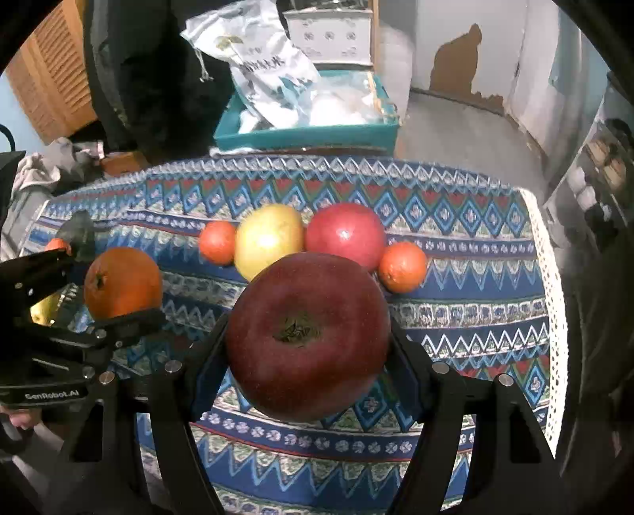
How far from the camera would you say the orange at column 123, row 283 is?
[A] 22.1 centimetres
[B] 80.5 centimetres
[C] 42.2 centimetres
[D] 11.6 centimetres
Answer:
D
Judge whether the dark red apple at column 307, row 337 lies more than 5 centimetres away from the camera.
[A] Yes
[B] No
Answer:
A
Which would the camera see as farther away: the spot at pixel column 175, row 339 or the spot at pixel column 442, row 212?
[A] the spot at pixel column 442, row 212
[B] the spot at pixel column 175, row 339
Answer:
A
Estimate how far from the lens the spot at pixel column 195, row 228 is.
[A] 63.1 centimetres
[B] 42.5 centimetres
[C] 28.6 centimetres
Answer:
C
Distance of the spot at pixel column 489, row 147 from the lens?
[A] 85.4 centimetres
[B] 27.6 centimetres
[C] 48.6 centimetres
Answer:
A
Which sits in front relative to the camera, the spot at pixel column 332, row 88 or the spot at pixel column 170, row 191?
[A] the spot at pixel column 170, row 191
[B] the spot at pixel column 332, row 88
Answer:
A
How far away from the viewer does the spot at pixel column 355, row 237 sit?
[A] 19.1 centimetres
[B] 40.1 centimetres
[C] 4.3 centimetres
[D] 9.1 centimetres
Answer:
A
